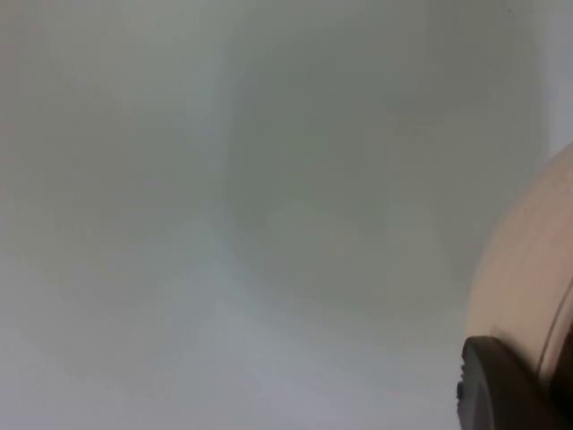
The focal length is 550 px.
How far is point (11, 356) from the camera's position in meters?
0.188

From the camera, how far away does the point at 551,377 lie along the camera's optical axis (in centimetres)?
9.9

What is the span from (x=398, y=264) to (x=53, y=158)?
138 mm

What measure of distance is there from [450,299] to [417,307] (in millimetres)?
16

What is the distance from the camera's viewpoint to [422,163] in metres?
0.227

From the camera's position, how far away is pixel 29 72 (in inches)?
7.00

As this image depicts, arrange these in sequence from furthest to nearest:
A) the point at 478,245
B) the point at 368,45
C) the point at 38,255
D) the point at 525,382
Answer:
the point at 478,245
the point at 368,45
the point at 38,255
the point at 525,382

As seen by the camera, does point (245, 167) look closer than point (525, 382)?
No

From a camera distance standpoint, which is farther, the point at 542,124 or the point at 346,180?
the point at 542,124

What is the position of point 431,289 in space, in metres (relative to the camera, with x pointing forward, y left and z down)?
(0.237, -0.061, 0.028)

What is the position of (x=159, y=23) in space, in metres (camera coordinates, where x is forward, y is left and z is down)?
(0.188, 0.044, -0.068)

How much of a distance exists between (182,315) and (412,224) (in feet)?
0.329

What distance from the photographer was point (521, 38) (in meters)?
0.233

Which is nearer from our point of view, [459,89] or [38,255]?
[38,255]

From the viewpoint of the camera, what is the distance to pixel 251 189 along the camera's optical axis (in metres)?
0.206

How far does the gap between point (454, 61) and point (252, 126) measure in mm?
89

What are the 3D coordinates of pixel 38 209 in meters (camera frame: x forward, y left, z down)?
(0.184, 0.084, -0.005)

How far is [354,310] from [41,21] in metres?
0.154

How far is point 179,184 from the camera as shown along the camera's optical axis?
0.648 ft

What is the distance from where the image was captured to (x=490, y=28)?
0.748 ft

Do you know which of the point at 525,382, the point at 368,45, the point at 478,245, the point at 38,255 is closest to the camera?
the point at 525,382

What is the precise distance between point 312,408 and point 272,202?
0.286 feet

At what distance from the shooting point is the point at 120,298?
0.197 m
